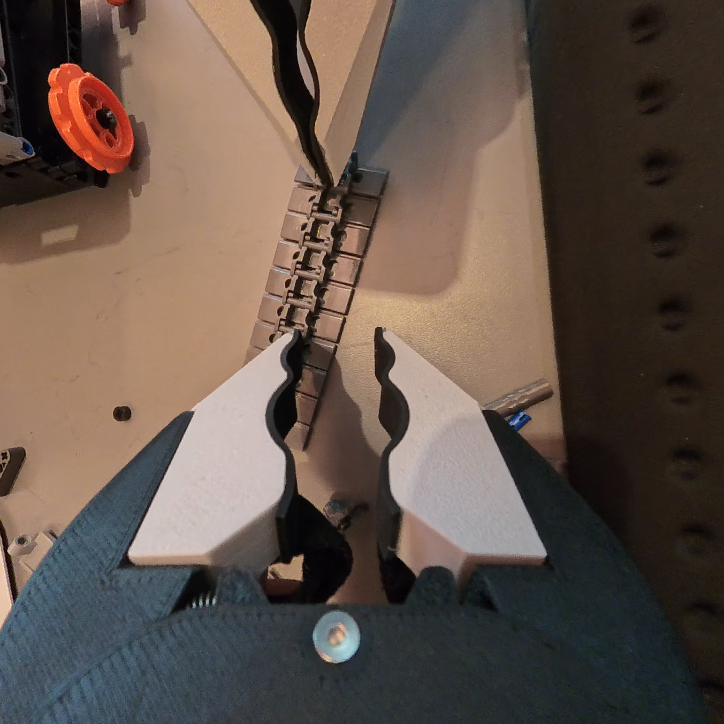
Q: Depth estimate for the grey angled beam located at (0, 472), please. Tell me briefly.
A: Approximately 7.4 inches.
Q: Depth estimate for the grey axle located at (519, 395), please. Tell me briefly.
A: Approximately 5.4 inches.
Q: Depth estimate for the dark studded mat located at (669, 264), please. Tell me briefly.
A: Approximately 4.7 inches.
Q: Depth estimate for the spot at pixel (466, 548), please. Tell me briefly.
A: Approximately 2.5 inches.
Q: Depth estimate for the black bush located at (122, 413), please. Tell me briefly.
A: Approximately 7.0 inches.
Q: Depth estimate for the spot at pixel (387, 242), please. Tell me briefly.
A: Approximately 6.2 inches.
